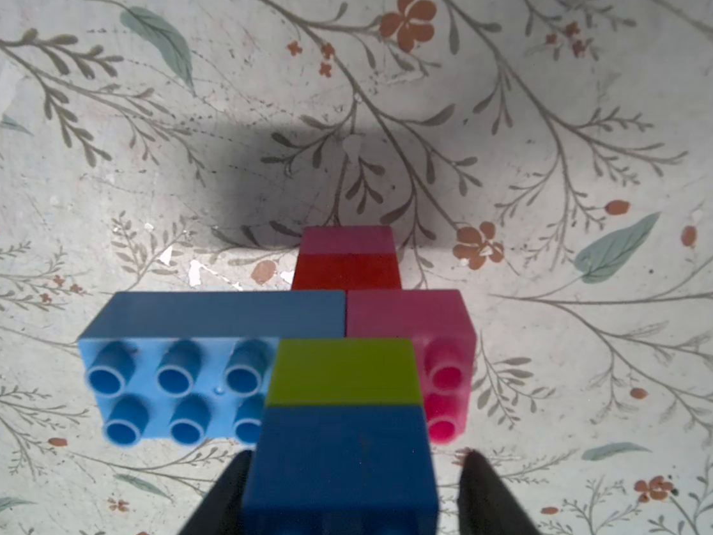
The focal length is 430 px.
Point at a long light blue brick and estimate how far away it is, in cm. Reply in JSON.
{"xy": [180, 364], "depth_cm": 10.0}
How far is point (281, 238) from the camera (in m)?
0.156
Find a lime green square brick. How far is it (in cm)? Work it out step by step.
Location: (344, 372)
Edges: (272, 373), (417, 372)
Apparent span = sqrt((417 - 272)**2 + (373 - 372)**2) = 145 px
True span ~ 3.1 cm
Depth = focal length * true span / apparent span = 430 * 3.1 / 145 = 9.2 cm
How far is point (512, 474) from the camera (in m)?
0.209
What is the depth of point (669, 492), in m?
0.216
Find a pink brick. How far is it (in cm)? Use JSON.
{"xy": [443, 351], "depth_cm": 10.2}
